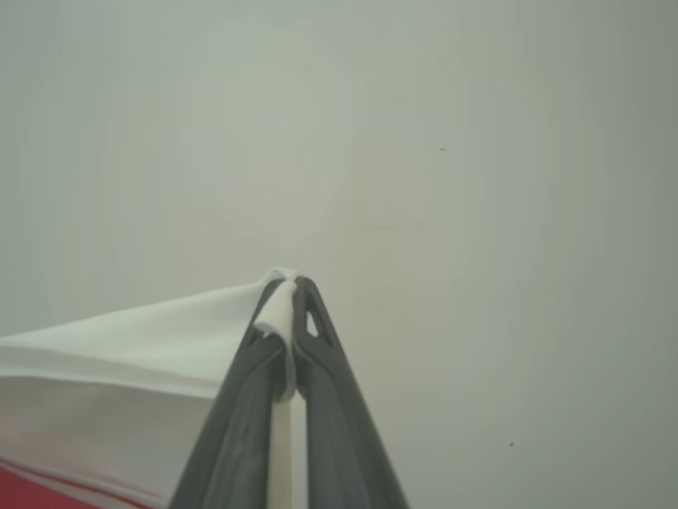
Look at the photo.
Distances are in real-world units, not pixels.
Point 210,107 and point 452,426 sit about 56.2 centimetres from each other.
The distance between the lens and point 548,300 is 50.2 centimetres.
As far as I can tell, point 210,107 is 52.4 centimetres from the camera.
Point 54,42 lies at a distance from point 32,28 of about 4.8 centimetres.
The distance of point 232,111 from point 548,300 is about 50.4 centimetres.
